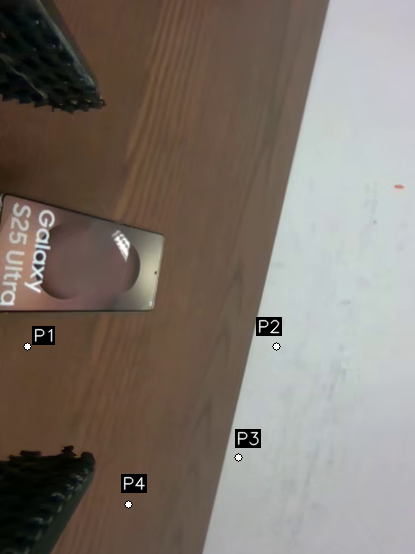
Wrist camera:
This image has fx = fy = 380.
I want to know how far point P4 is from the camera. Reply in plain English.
Point P4 has a depth from the camera of 16.3 in.
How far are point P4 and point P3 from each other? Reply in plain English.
The direct distance between point P4 and point P3 works out to 9.8 in.
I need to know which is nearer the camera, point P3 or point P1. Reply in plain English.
Of point P3 and point P1, the shallower in depth is point P1.
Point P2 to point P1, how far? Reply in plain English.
The straight-line distance between point P2 and point P1 is 16.2 in.
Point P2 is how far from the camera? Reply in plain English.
The estimated depth of point P2 from the camera is 23.5 in.
